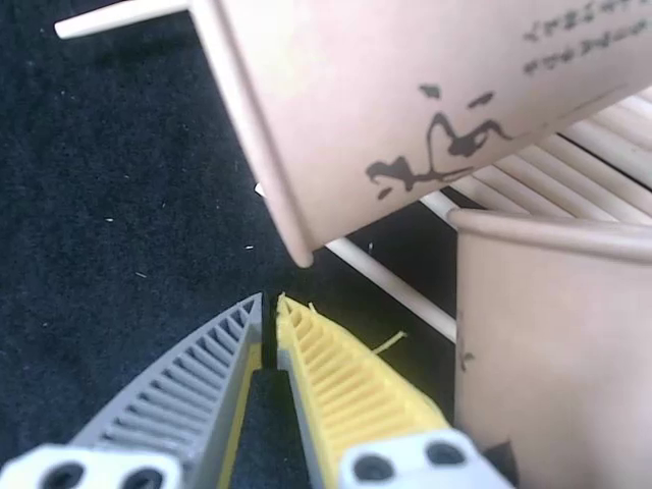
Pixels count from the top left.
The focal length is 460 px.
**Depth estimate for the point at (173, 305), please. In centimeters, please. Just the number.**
14.5

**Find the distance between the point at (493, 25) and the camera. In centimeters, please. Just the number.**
6.9

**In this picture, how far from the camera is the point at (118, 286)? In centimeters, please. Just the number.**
14.5

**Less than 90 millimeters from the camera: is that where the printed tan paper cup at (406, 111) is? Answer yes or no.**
Yes.

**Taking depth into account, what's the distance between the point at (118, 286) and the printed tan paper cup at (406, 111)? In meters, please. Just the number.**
0.112

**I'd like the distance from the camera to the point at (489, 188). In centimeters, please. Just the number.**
14.0

